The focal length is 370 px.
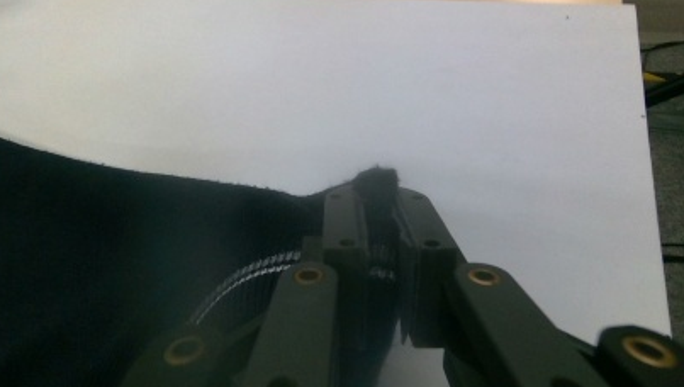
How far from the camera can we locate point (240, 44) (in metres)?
0.314

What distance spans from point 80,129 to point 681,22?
73.68 inches

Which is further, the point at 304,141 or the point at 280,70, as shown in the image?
the point at 280,70

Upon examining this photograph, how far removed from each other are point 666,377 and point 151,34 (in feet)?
1.372

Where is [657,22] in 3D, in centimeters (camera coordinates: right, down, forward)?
(116.6, -63.0, 135.9)

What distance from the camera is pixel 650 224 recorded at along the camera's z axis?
0.160 m

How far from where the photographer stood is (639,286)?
0.145m

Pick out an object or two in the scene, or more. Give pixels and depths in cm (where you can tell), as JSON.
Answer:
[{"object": "garment", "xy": [109, 265], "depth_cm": 17.2}, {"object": "cloth", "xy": [372, 180]}]

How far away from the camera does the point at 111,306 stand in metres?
0.161

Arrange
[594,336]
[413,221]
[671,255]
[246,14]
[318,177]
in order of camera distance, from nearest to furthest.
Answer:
1. [413,221]
2. [594,336]
3. [318,177]
4. [246,14]
5. [671,255]

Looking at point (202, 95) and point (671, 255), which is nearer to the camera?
point (202, 95)

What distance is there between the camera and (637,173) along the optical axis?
178mm

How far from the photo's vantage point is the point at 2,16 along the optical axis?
440 millimetres

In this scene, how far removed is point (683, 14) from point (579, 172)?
1769 mm

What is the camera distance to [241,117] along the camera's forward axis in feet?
0.821

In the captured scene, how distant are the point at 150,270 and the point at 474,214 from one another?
0.152m

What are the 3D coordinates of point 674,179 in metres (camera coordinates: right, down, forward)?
(0.845, -0.037, 0.933)

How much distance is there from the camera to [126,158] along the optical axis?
24.0 cm
